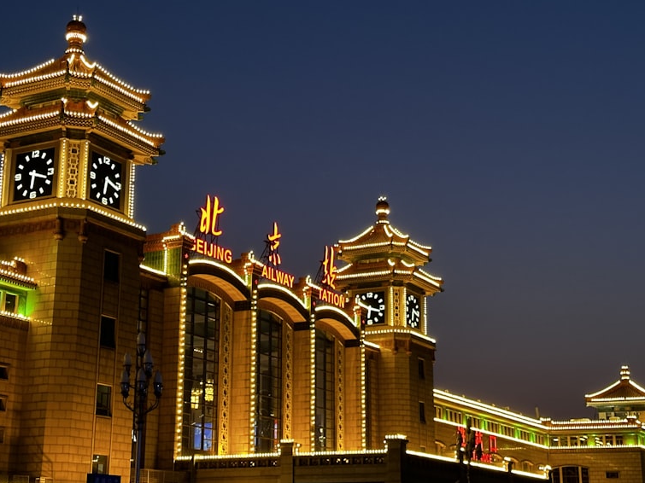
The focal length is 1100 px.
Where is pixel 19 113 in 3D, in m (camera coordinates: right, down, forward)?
(-16.07, -6.77, 57.95)

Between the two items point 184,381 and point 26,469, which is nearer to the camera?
point 26,469

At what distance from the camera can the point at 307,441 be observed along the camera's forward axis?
74380 mm

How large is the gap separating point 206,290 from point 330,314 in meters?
13.6

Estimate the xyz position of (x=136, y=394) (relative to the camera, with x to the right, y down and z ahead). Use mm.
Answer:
(-5584, 4598, 33063)

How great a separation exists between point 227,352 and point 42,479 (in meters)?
19.5

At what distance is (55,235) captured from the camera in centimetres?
5496

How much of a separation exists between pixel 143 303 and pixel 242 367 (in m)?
9.56

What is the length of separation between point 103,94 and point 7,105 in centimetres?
583

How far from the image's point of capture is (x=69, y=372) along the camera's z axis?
53144 millimetres

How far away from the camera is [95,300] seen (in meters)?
55.4

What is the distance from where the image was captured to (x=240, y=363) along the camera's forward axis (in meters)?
69.1

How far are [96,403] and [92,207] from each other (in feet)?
32.5

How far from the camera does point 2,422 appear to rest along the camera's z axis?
52404 millimetres

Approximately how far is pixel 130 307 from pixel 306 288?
2070 centimetres

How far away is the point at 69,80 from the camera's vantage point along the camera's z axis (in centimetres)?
5717

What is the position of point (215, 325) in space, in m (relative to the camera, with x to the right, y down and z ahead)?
(-6.63, 5.22, 68.51)

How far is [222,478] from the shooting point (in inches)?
2495

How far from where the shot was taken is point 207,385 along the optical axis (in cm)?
6726

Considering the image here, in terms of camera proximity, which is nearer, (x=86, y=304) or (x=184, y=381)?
(x=86, y=304)
